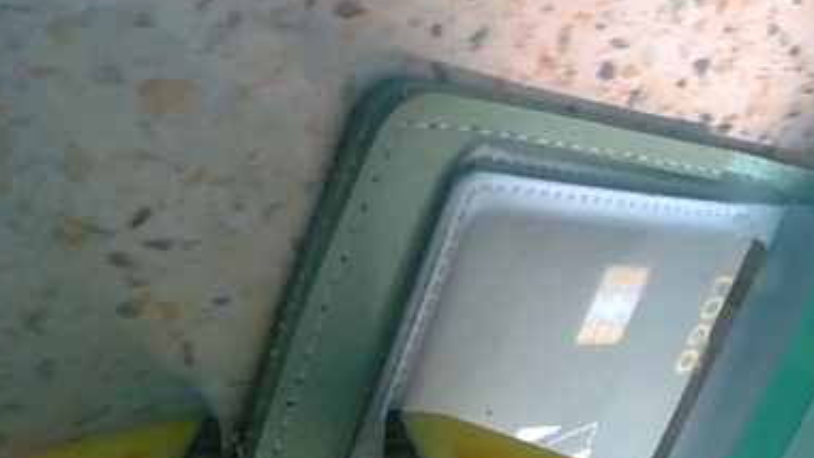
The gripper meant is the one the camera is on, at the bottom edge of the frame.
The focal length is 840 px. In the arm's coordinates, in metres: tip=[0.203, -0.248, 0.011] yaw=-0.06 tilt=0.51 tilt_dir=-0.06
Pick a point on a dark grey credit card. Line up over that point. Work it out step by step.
Dark grey credit card: pixel (566, 330)
Where the gripper would land: (298, 452)
Offset right in the image: about 0.035 m
Offset up in the image: about 0.007 m
Image right, in the arm's axes = (cos(yaw), sin(yaw)) = (cos(-0.06), sin(-0.06)) = (0.998, -0.060)
Image up, in the arm's axes = (-sin(yaw), cos(yaw)) = (0.060, 0.998)
Move = offset right * image right + offset up * image up = 0.035 * (0.998, -0.060) + 0.007 * (0.060, 0.998) = (0.035, 0.005) m
Target = tip + move = (0.203, -0.248) + (0.035, 0.005) = (0.238, -0.243) m
Length of the move = sqrt(0.035^2 + 0.005^2) = 0.035 m
Lined up before moving (within 0.02 m)? 0.035 >= 0.02, so no
